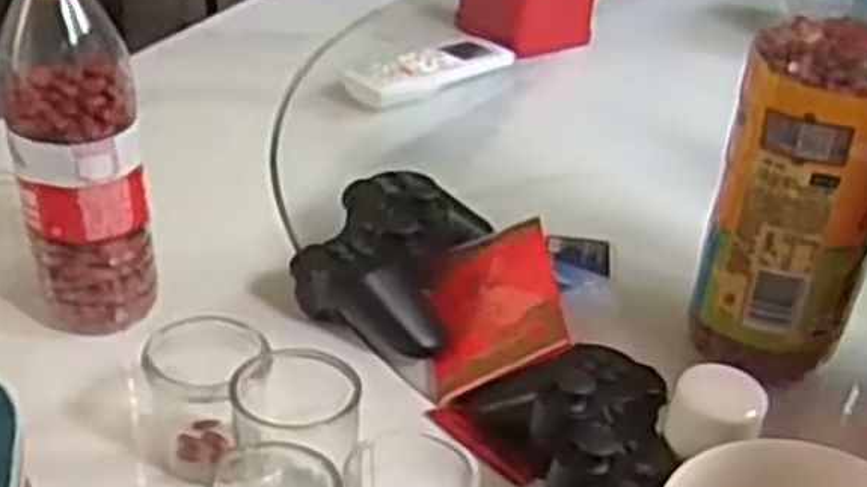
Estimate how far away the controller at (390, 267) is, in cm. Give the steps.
Endpoints: (432, 178), (350, 331)
Actual size ≈ 10.0 cm
Apparent size = √((432 - 350)² + (331 - 178)²) = 174 px
Focal length ≈ 1110 px
Depth = focal length · actual size / apparent size = 1110 · 10.0 / 174 = 63.8 cm
